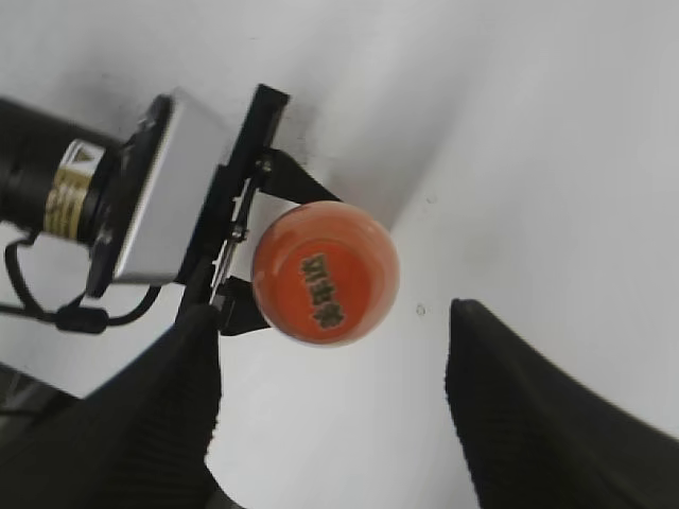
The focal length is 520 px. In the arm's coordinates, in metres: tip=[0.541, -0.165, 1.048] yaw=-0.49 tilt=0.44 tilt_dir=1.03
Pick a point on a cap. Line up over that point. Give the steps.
Cap: at (324, 274)
Going straight down, the gripper lands at: (333, 328)
Error right in the picture ≈ -0.002 m
Error up in the picture ≈ 0.015 m
Picture right, in the arm's axes = (cos(yaw), sin(yaw)) = (cos(-0.49), sin(-0.49)) = (0.882, -0.471)
Picture up, in the arm's axes = (-sin(yaw), cos(yaw)) = (0.471, 0.882)
Move = error right · picture right + error up · picture up = -0.002 · (0.882, -0.471) + 0.015 · (0.471, 0.882) = (0.005, 0.014) m
Target = tip + move = (0.541, -0.165) + (0.005, 0.014) = (0.546, -0.151) m
Length of the move = √(0.005² + 0.014²) = 0.015 m
Already lined up (within 0.02 m)? 0.015 < 0.02, so yes
